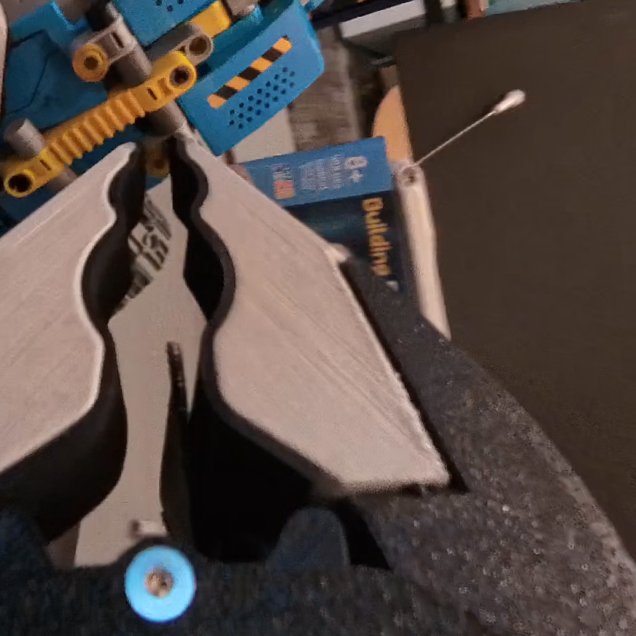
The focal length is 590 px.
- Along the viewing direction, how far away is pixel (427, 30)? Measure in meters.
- 0.409 meters
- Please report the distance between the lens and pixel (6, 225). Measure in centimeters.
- 15.0 centimeters
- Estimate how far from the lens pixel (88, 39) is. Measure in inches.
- 4.5 inches
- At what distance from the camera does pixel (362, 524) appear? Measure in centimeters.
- 6.8 centimeters
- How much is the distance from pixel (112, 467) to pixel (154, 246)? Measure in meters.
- 0.116 meters
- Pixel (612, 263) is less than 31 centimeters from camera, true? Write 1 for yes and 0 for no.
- 0
